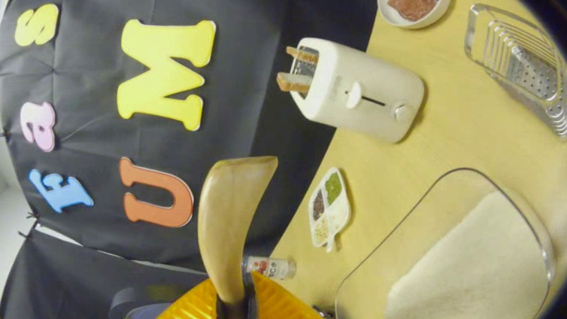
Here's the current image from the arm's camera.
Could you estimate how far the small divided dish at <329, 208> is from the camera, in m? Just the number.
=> 0.552
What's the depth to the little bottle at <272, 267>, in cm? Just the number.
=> 59.0
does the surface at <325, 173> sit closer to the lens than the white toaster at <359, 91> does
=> No.
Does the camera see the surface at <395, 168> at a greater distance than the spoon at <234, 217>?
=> Yes.
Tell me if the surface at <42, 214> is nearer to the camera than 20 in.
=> No.
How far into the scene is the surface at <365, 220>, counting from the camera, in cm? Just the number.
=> 43.6
